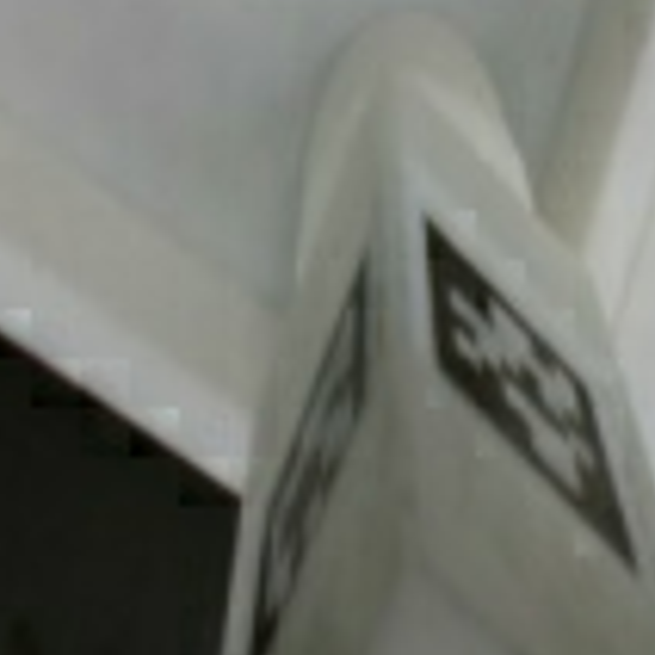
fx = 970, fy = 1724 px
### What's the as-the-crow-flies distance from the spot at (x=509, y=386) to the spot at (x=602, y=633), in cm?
1.7 centimetres

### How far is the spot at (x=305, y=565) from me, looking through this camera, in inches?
3.1 inches

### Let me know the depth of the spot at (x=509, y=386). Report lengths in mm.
83 millimetres

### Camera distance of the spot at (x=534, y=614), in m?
0.063 metres

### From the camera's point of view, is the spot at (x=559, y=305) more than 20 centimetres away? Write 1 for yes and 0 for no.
0

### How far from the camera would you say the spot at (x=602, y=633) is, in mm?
69 millimetres

